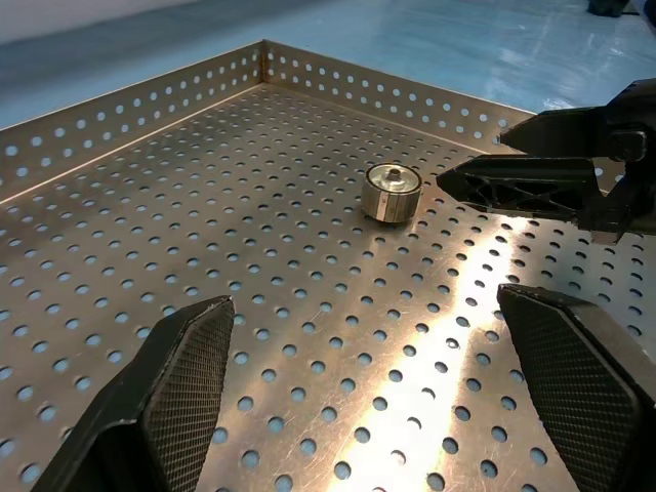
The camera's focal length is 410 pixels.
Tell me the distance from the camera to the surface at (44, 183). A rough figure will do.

about 0.26 metres

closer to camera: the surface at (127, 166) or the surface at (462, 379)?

the surface at (462, 379)

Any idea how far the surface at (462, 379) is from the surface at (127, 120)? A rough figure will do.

about 0.29 metres

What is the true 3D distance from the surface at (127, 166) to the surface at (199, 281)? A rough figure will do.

about 0.13 metres

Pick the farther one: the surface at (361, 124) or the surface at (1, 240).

the surface at (361, 124)

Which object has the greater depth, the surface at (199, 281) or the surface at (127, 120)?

the surface at (127, 120)

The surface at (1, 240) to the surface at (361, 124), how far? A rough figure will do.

about 0.27 metres

